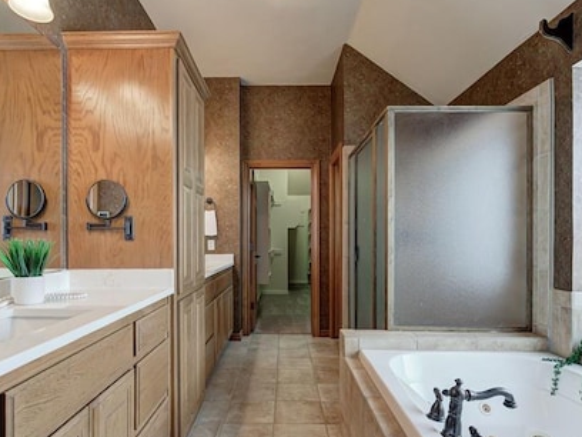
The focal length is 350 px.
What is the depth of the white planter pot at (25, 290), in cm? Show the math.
Edge pixels: (10, 290), (45, 290)
Physical size ≈ 14.0 cm
Apparent size = 45 - 10 = 35 px
Depth = focal length × physical size / apparent size = 350 × 14.0 / 35 = 140.0 cm
